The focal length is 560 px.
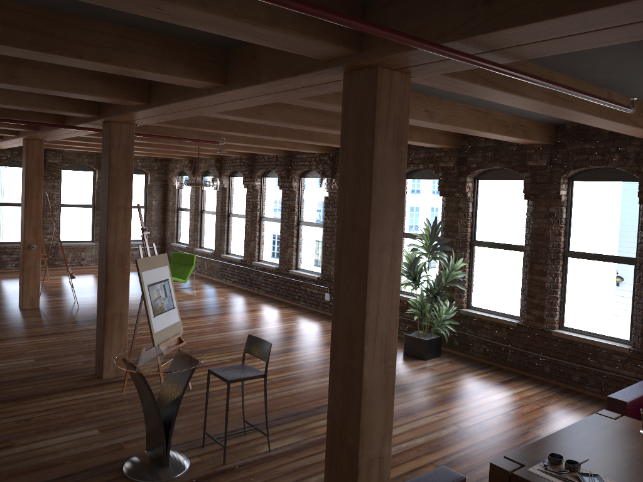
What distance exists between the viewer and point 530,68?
414cm

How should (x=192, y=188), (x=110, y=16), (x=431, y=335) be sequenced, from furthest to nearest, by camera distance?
(x=192, y=188)
(x=431, y=335)
(x=110, y=16)

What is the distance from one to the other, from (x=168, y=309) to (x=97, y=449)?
173cm

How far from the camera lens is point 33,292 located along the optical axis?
10.1m

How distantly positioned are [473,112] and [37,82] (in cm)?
431

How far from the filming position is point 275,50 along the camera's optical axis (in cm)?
370

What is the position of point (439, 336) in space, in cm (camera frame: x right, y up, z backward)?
(176, -180, -825)

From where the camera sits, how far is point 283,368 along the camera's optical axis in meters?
7.39

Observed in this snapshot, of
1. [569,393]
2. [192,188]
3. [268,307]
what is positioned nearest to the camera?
[569,393]

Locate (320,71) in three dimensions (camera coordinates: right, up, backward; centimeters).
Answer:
(-1, 87, -337)

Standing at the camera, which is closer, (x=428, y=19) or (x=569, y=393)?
(x=428, y=19)

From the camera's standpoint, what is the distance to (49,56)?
3473 mm

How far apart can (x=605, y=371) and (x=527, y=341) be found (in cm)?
105

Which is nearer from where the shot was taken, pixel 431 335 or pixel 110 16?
pixel 110 16

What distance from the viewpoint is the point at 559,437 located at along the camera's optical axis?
4.30 metres

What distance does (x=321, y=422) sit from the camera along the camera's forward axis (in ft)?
18.7

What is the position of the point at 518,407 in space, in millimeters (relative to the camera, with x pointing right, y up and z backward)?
(2263, -2205, -6395)

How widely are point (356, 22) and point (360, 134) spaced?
107 cm

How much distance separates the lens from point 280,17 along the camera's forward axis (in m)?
2.71

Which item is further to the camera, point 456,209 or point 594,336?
point 456,209

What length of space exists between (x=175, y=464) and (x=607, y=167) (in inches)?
234

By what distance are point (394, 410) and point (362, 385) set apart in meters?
3.19

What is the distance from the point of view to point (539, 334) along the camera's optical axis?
747 cm
